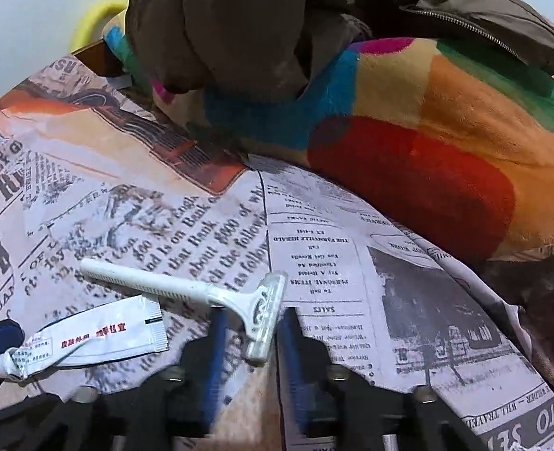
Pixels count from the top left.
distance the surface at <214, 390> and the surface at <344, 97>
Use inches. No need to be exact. 8
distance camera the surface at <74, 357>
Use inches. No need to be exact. 4
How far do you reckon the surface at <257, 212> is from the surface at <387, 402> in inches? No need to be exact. 5
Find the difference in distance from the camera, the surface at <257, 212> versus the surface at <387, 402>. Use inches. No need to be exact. 4
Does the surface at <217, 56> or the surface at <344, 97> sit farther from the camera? surface at <344, 97>
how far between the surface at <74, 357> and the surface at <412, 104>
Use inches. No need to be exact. 10
